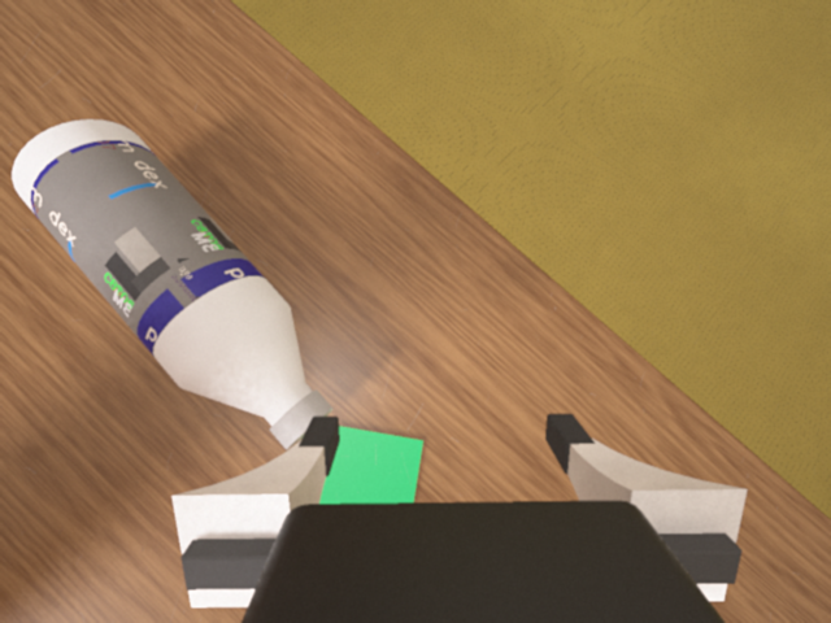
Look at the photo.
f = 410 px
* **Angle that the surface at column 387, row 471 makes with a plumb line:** 90 deg
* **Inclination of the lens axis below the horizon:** 74 deg
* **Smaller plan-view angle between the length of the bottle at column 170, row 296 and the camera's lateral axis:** 47 deg
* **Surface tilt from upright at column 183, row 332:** 71 deg
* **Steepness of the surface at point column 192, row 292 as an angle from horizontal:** 6 deg
